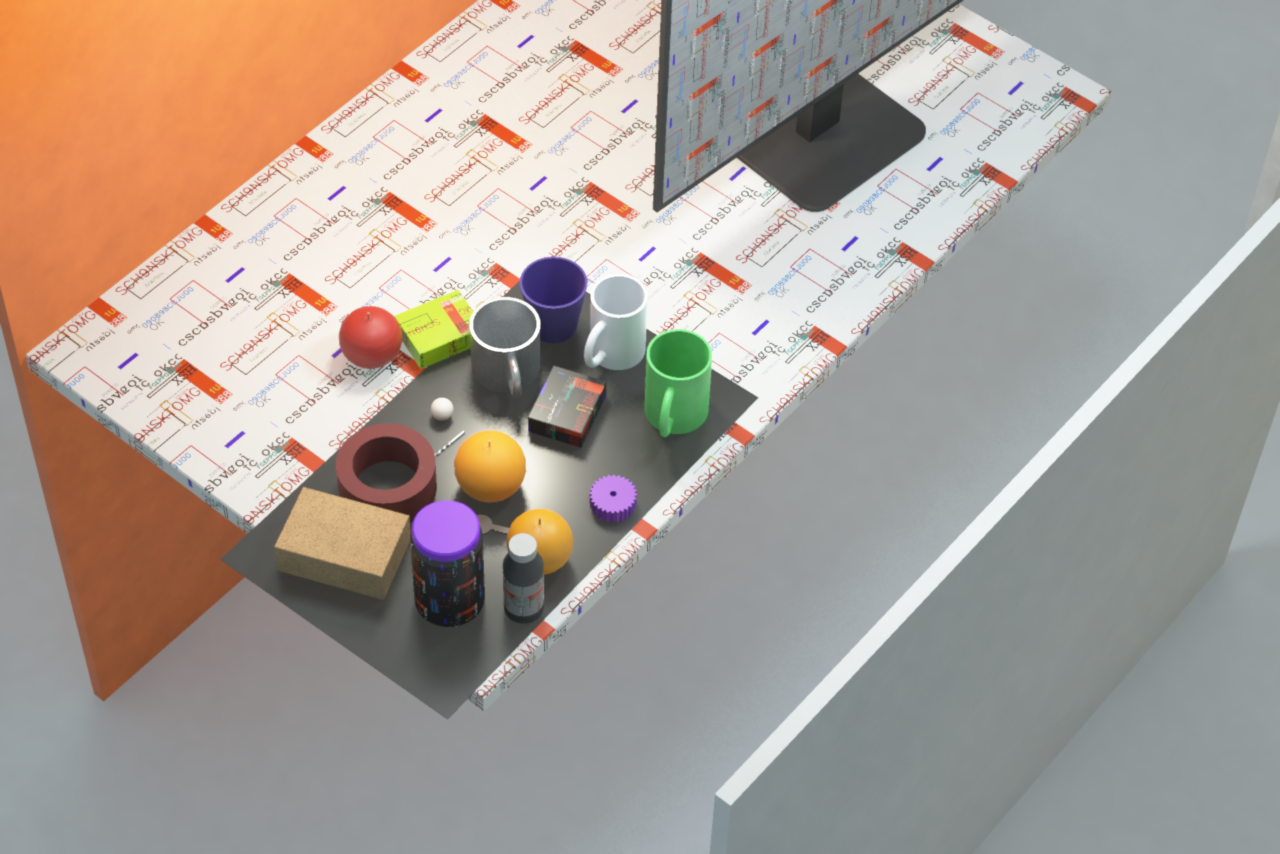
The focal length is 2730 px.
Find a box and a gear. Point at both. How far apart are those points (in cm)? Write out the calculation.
Box: at (567, 406), depth ~ 320.0 cm
Gear: at (613, 498), depth ~ 313.3 cm
Gap across the image ~ 11.9 cm
Depth gap = 320.0 - 313.3 = 6.7 cm
Total distance = sqrt(gap across the image**2 + depth gap**2) = sqrt(11.9**2 + 6.7**2) = 13.7 cm
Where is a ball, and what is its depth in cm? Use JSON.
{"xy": [442, 409], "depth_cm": 319.9}
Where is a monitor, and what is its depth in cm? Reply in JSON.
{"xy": [781, 93], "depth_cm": 333.9}
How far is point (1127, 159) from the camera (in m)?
4.56
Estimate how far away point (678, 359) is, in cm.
322.0
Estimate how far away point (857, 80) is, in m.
3.56
